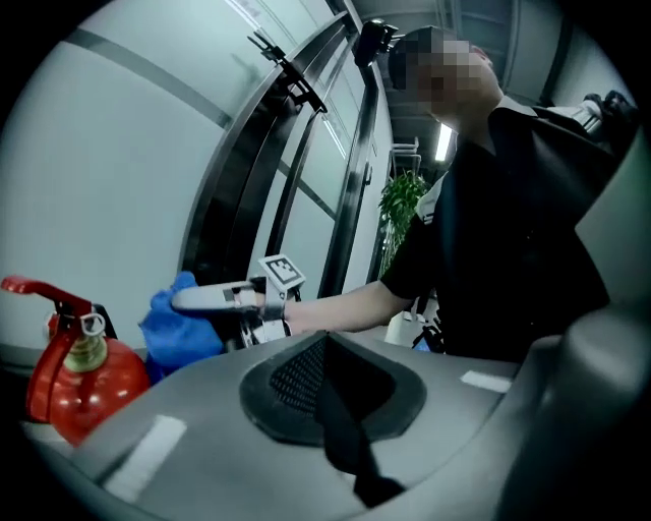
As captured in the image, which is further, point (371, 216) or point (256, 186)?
point (371, 216)

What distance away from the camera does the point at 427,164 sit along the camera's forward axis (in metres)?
2.93

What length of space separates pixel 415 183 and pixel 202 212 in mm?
1940

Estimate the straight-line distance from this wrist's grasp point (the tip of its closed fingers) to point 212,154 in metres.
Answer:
0.48

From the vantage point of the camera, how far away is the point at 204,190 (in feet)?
0.87

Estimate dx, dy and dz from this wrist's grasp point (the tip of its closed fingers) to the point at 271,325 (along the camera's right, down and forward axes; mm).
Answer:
(-85, 40, 88)

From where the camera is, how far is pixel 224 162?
0.28 metres

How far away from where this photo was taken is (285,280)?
0.723 ft

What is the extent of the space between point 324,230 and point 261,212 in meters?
0.47

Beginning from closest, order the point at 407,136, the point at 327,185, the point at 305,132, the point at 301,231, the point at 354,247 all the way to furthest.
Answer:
the point at 305,132, the point at 301,231, the point at 327,185, the point at 354,247, the point at 407,136

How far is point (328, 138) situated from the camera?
74.8cm

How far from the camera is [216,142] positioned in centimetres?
29.2

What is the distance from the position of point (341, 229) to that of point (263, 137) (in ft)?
2.55

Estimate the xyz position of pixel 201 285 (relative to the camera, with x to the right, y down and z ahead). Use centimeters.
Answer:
(-33.9, 7.3, 35.0)

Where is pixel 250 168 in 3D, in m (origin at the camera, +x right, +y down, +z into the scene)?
(-0.236, -0.285, 0.413)

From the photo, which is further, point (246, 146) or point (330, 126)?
point (330, 126)

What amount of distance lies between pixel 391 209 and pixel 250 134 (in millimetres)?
1548

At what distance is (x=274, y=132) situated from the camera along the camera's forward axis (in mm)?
443

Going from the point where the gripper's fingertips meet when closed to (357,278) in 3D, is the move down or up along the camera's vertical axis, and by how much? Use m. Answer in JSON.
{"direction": "down", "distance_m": 0.155}

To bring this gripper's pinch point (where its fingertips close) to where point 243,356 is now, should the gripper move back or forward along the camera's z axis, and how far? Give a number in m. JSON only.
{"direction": "back", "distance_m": 0.045}

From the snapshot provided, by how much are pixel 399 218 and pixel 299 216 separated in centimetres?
130.9

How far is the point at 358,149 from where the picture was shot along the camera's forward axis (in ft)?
3.57

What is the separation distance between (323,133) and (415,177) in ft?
4.47

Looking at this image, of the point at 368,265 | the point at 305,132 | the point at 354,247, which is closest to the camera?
the point at 305,132

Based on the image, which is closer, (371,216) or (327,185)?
(327,185)

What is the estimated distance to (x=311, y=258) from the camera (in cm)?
84.8

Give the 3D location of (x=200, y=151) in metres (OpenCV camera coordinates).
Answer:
(-0.306, -0.265, 0.266)
